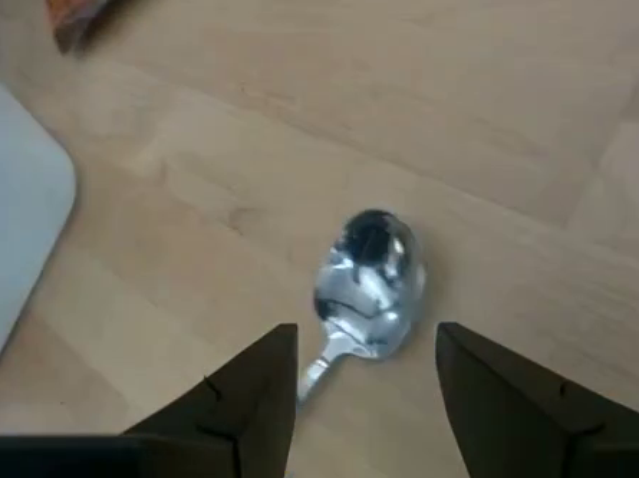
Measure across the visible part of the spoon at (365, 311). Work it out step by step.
Real size: about 3.4 cm
Endpoints: (313, 302), (416, 320)
Size in the image = sqrt((416 - 313)^2 + (320 - 302)^2) = 105 px
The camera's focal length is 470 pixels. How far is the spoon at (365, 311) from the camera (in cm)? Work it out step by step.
Depth = focal length * real size / size in the image = 470 * 3.4 / 105 = 15.2 cm
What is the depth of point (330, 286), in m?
0.147
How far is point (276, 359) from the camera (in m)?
0.083
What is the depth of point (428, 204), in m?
0.151
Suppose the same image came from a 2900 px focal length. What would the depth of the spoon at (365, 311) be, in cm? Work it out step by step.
Depth = focal length * real size / size in the image = 2900 * 3.4 / 105 = 93.9 cm
